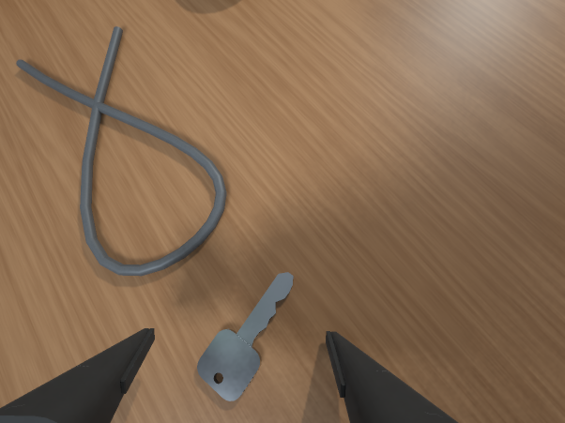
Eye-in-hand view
Operator: Align with the spot at <439, 148>: left or right?
Robot: right
Operator: Fingertips to the spot at <525, 52>, what's the distance? In inches, please. A rough figure will do.
Robot: around 7 inches
Operator: Are the jaws nearer the spot at <206, 135> or the key?
Robot: the key
Operator: How much up-down offset separates the spot at <439, 148> from the TCP's approach line in the tool frame? In inches, please. A rough figure will do.
Robot: up by 3 inches
